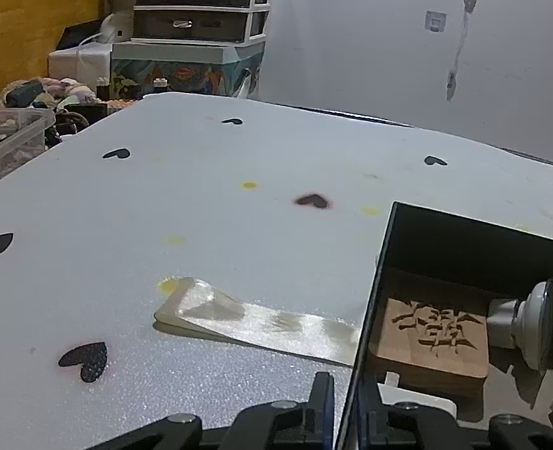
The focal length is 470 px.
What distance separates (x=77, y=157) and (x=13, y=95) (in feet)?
2.129

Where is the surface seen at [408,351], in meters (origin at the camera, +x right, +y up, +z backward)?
(0.067, -0.064, -0.225)

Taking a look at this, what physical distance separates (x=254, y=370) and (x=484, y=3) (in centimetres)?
126.7

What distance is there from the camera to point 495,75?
3.933 ft

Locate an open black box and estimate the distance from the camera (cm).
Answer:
[536,239], 24.6 cm

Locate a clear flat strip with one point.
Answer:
(253,320)

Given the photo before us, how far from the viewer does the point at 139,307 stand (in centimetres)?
27.8

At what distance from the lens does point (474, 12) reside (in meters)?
1.137

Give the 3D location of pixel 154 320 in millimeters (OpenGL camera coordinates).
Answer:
(-73, -55, -269)

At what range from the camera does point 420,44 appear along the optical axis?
1.229m

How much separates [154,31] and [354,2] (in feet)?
1.838

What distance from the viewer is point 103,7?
136.1cm

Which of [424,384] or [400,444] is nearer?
[400,444]

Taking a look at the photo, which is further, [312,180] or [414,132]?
[414,132]

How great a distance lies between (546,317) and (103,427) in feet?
0.786

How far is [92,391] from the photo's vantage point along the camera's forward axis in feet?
0.712

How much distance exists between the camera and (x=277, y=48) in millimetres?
1351

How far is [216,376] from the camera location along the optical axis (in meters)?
0.234

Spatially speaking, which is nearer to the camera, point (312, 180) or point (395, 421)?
point (395, 421)

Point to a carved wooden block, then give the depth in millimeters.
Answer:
[435, 339], 233 millimeters
